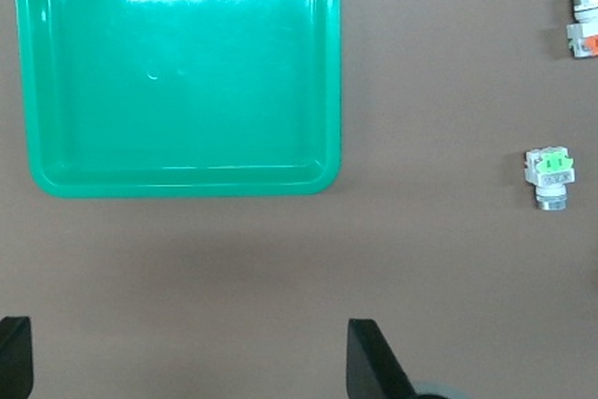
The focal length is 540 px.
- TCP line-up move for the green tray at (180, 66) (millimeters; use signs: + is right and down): [-39, -92]
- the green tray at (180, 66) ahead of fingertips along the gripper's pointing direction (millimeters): 421
